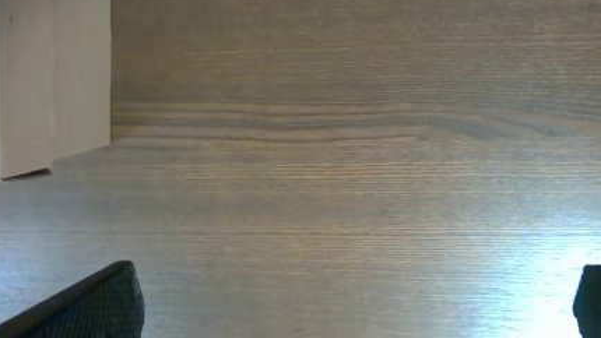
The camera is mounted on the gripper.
**Question:** Tell me the sideways offset of the container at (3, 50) relative to the end effector. Measure in cm. Format: JSON Positive means right.
**Answer:** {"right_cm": -19.7}

**Question:** Report the distance the container lies ahead of the fingertips along the gripper's heading. Measure in cm. Format: JSON
**Answer:** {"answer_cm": 16.6}

